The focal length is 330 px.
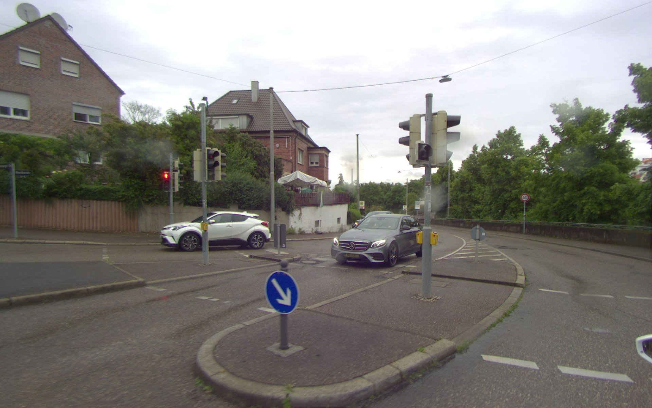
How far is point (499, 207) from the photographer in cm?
3325

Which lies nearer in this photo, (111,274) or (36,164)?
(111,274)

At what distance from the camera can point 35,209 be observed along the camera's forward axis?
17.2 metres

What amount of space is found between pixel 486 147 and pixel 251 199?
25487 millimetres

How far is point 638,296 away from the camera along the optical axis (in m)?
6.30

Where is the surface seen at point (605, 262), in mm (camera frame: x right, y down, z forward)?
(8888, 1730, 10728)

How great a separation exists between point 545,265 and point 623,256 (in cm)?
505

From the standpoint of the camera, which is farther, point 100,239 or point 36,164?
point 36,164

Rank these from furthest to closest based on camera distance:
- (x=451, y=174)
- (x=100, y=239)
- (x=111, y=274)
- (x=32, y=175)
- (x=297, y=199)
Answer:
1. (x=451, y=174)
2. (x=297, y=199)
3. (x=32, y=175)
4. (x=100, y=239)
5. (x=111, y=274)

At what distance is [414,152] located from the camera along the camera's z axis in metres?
5.44

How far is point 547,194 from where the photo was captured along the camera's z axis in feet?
80.9

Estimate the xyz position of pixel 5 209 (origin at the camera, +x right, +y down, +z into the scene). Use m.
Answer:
(-16.58, 0.17, 17.16)

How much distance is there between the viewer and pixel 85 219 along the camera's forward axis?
17.4 m

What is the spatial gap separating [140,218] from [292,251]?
9756 millimetres

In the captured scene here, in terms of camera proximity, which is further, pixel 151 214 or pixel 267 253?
pixel 151 214

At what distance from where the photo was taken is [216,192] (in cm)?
1937

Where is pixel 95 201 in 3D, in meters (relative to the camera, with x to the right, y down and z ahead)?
(-12.16, -0.25, 17.47)

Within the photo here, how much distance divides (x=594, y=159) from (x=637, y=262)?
1424 centimetres

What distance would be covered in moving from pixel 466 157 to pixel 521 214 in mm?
14472

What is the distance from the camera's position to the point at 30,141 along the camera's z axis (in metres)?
20.1

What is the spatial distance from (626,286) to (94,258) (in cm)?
1444

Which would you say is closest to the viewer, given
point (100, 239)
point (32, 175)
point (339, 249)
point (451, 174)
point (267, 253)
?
point (339, 249)

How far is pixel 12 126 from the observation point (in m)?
21.6
